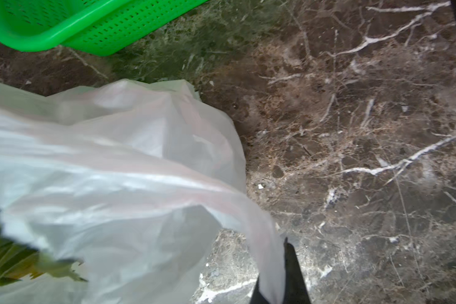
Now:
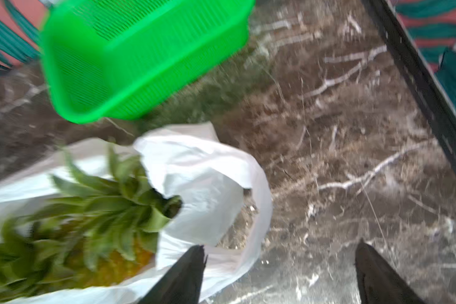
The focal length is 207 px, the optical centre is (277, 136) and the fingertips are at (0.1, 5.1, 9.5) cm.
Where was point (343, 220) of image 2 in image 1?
[367, 211]
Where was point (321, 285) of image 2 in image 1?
[333, 278]
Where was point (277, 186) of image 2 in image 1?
[292, 164]
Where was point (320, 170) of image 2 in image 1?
[346, 150]
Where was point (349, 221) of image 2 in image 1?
[373, 213]
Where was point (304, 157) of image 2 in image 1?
[328, 133]
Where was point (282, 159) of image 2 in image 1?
[301, 132]
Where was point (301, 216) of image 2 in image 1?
[318, 202]
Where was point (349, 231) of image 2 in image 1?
[372, 223]
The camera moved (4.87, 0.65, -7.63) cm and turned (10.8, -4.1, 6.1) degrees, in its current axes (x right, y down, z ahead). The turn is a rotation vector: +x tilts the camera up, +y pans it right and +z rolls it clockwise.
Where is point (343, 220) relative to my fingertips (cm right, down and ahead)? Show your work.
Match in image 1: (367, 211)
Lens distortion: small
Corrected for the turn = (367, 211) rotated by (-10.8, 4.1, -6.1) degrees = (405, 250)
Shift in x = 405 − 343 = 62 px
Pixels from centre = 405 − 277 = 128 px
Depth = (focal length × move right − pixels from centre × move ahead) / shift = (207 × 4.87 − 128 × (-7.63)) / 62 = (1008.09 − (-976.64)) / 62 = 1984.73 / 62 = 32.0 cm
Right of the camera ≈ 10.3 cm
Down from the camera ≈ 12.1 cm
From the fingertips = (right, down, depth) − fingertips = (10.3, 12.1, 32.0) − (0.1, 5.1, 9.5) = (10.2, 7.0, 22.5) cm
Between the fingers? no
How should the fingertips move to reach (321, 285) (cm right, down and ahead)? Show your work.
Match in image 1: (333, 278)
Lens distortion: small
Corrected for the turn = (333, 278) rotated by (-10.8, 4.1, -6.1) degrees = (381, 341)
Shift in x = 381 − 321 = 60 px
Pixels from centre = 381 − 277 = 104 px
Depth = (focal length × move right − pixels from centre × move ahead) / shift = (207 × 4.87 − 104 × (-7.63)) / 60 = (1008.09 − (-793.52)) / 60 = 1801.61 / 60 = 30.0 cm
Right of the camera ≈ 6.4 cm
Down from the camera ≈ 20.1 cm
From the fingertips = (right, down, depth) − fingertips = (6.4, 20.1, 30.0) − (0.1, 5.1, 9.5) = (6.3, 15.0, 20.5) cm
Between the fingers? no
